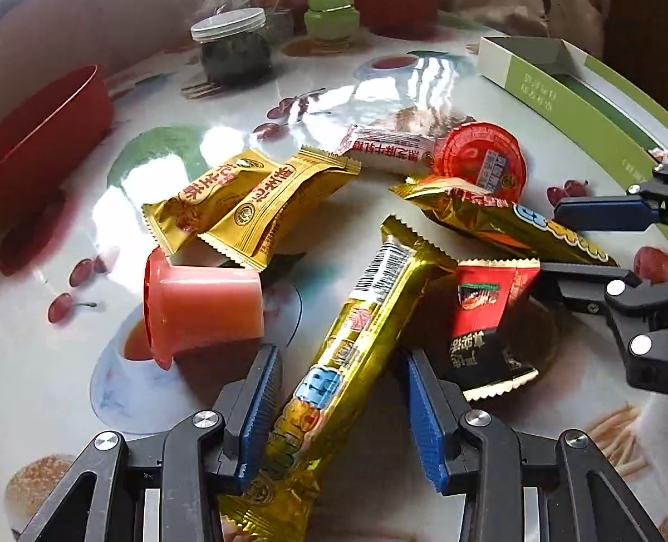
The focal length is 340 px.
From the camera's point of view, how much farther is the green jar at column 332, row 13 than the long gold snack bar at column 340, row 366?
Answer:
17 cm
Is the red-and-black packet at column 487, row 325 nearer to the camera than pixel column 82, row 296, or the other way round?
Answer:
the red-and-black packet at column 487, row 325
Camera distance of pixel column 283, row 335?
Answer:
14 cm
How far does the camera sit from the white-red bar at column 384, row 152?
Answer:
17 cm
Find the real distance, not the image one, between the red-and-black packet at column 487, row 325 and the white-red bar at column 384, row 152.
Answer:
11 cm
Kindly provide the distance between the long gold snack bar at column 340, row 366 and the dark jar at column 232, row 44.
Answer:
28 cm
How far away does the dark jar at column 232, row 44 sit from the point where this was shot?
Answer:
24 cm
